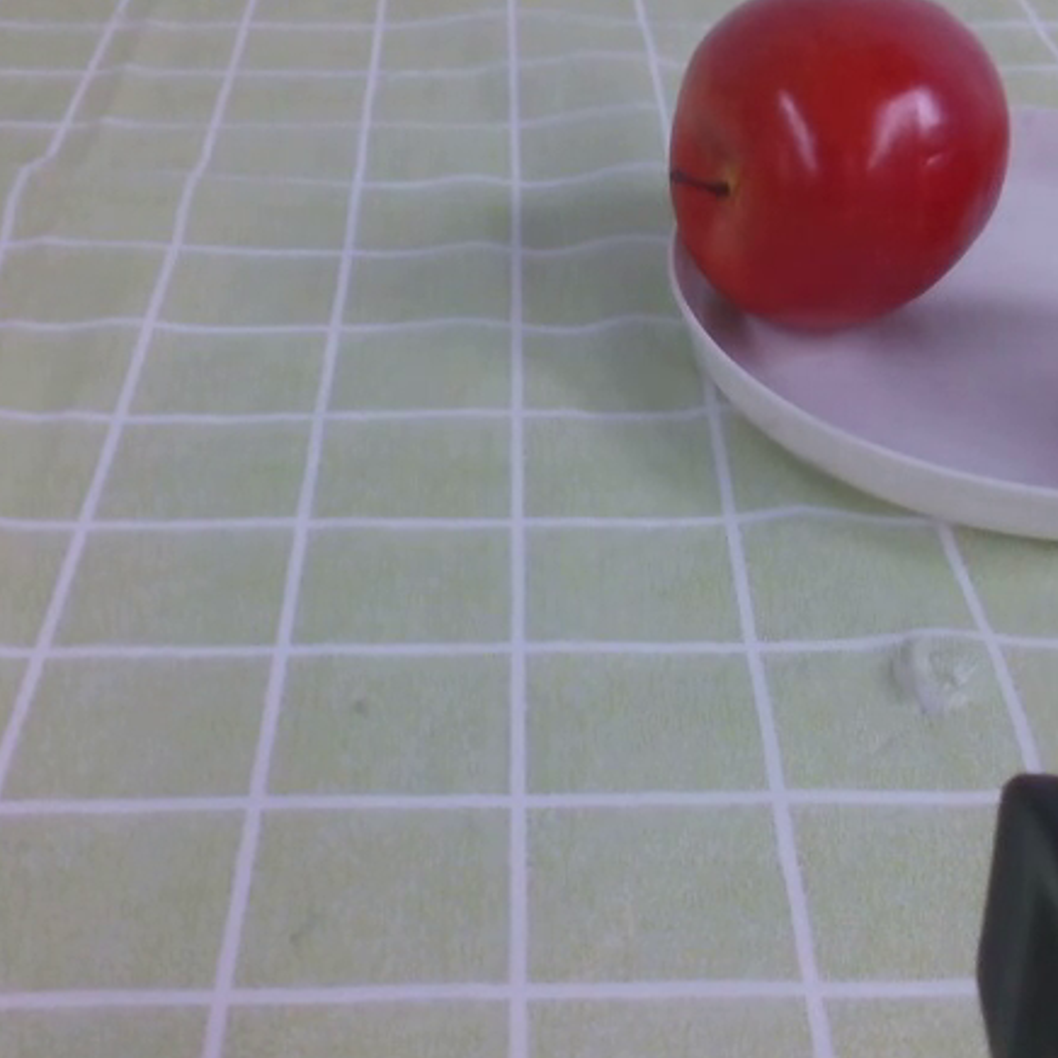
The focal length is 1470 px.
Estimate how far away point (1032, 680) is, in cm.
29.1
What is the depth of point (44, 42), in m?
0.510
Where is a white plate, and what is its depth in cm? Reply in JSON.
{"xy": [974, 387], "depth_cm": 36.2}
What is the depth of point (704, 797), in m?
0.269
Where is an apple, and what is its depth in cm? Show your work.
Position in the image: (840, 144)
Opposite edges: (675, 114), (998, 195)
Span in the image = √((998 − 675)² + (195 − 114)²) = 333 px
Real span ≈ 7.9 cm
Distance = focal length × real span / span in the image = 1470 × 7.9 / 333 = 34.9 cm
